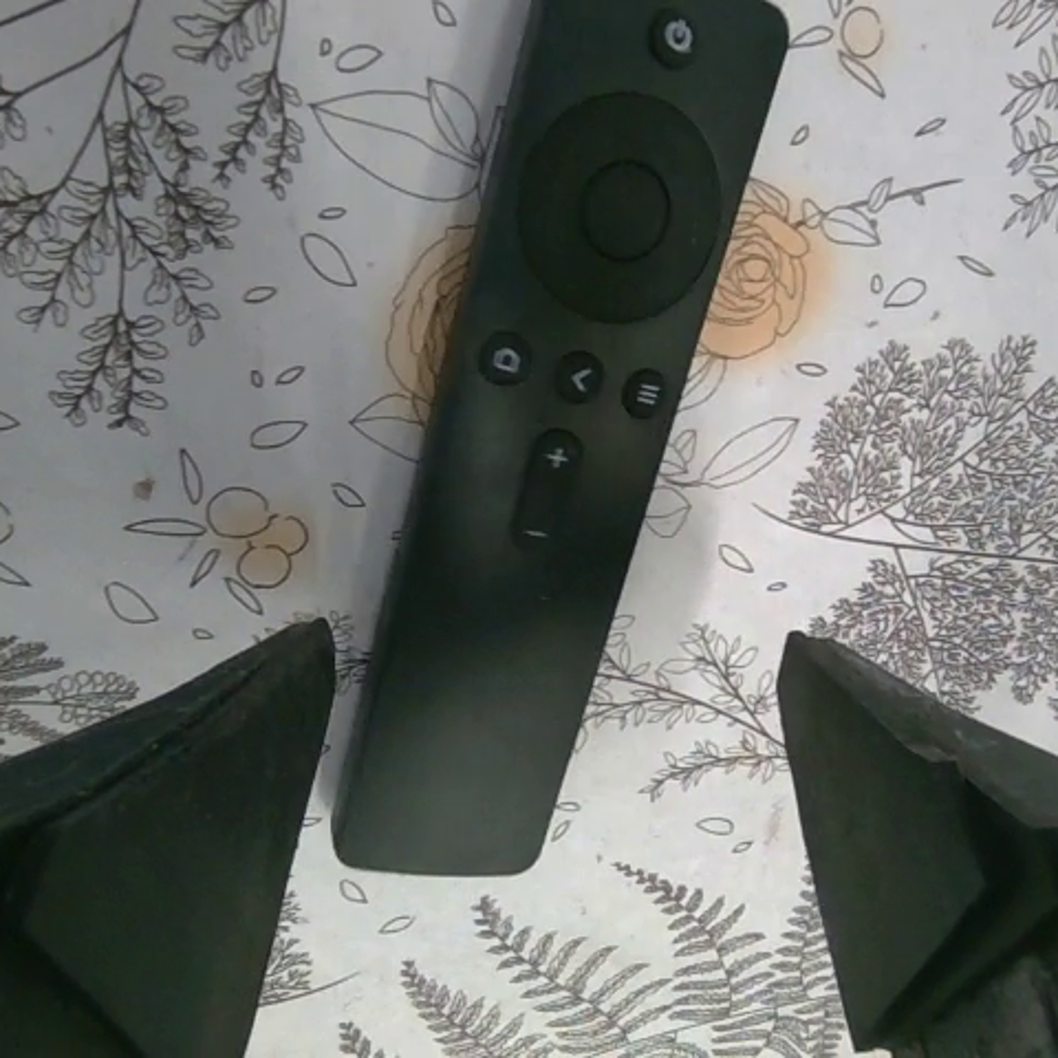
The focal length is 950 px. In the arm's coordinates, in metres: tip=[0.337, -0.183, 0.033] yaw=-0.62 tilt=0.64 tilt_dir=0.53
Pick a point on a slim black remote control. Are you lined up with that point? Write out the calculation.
Slim black remote control: at (640, 93)
Going straight down, the gripper lands at: (533, 634)
Offset right in the picture ~ 0.015 m
Offset up in the picture ~ 0.083 m
Picture right, in the arm's axes = (cos(yaw), sin(yaw)) = (cos(-0.62), sin(-0.62)) = (0.814, -0.581)
Picture up, in the arm's axes = (-sin(yaw), cos(yaw)) = (0.581, 0.814)
Move = offset right * picture right + offset up * picture up = 0.015 * (0.814, -0.581) + 0.083 * (0.581, 0.814) = (0.060, 0.059) m
Goal = tip + move = (0.337, -0.183) + (0.060, 0.059) = (0.397, -0.124) m
Length of the move = sqrt(0.060**2 + 0.059**2) = 0.084 m
Lined up (within 0.02 m)? 0.084 >= 0.02, so no
